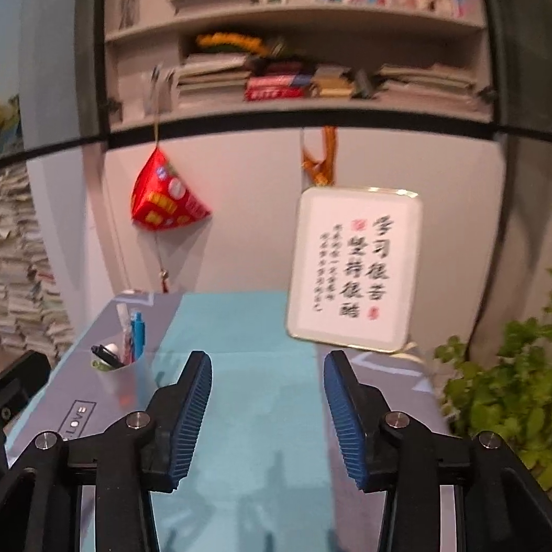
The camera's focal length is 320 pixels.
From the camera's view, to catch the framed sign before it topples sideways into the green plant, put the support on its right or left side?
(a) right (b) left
a
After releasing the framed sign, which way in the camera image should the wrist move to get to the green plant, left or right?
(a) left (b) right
b
